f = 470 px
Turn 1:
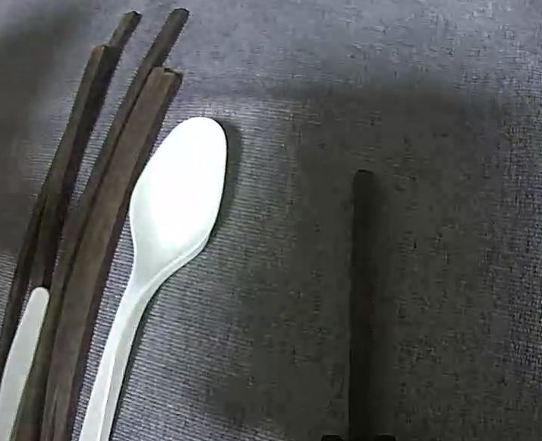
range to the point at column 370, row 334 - 6 in.
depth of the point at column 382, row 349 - 6 in.
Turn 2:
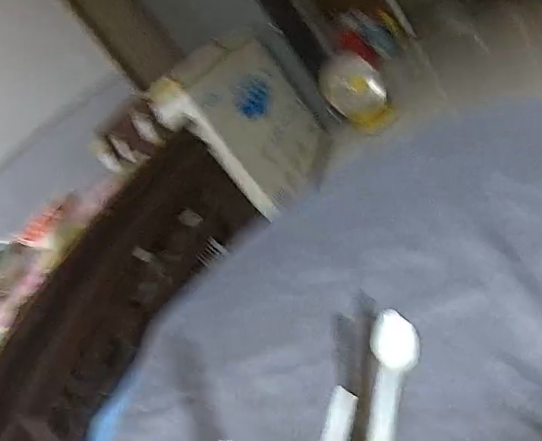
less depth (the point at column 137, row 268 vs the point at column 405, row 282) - The point at column 405, row 282.
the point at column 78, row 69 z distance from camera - 89 in.
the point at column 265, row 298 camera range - 24 in.
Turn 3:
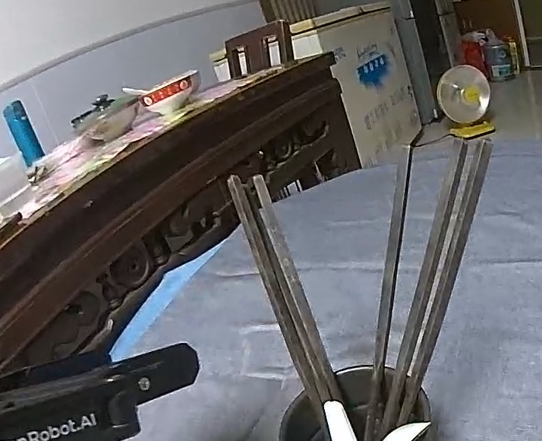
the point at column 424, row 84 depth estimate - 113 in.
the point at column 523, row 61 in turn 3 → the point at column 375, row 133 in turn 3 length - 104 in.
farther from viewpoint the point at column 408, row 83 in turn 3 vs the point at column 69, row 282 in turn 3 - The point at column 408, row 83 in turn 3.
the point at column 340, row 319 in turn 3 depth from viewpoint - 18 in.
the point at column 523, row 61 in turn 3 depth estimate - 150 in.
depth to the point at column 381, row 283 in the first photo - 6 in.
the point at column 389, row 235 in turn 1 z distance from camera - 6 in.
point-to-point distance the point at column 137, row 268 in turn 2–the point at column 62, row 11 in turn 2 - 87 in.
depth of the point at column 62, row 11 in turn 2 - 91 in.
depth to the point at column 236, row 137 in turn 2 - 78 in.
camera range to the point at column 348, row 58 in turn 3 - 80 in.
